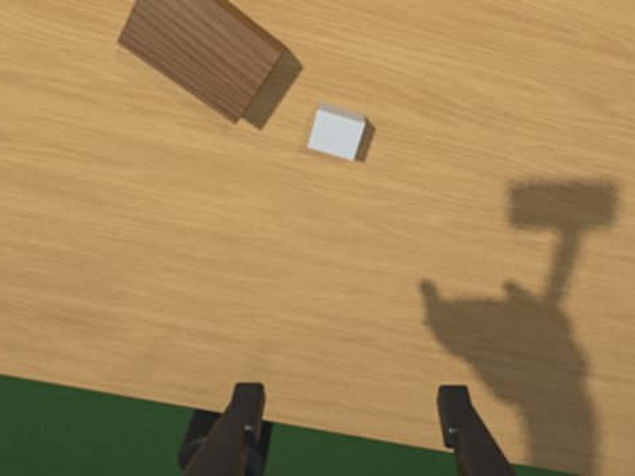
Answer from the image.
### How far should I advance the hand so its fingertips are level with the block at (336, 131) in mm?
184 mm

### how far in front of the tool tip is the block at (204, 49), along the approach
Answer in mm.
180 mm

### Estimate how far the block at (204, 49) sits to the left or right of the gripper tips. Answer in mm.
left 83 mm

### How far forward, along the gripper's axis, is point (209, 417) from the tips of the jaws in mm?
197 mm

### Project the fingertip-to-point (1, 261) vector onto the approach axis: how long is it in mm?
200 mm

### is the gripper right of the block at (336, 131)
yes

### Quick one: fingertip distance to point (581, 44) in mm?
253 mm

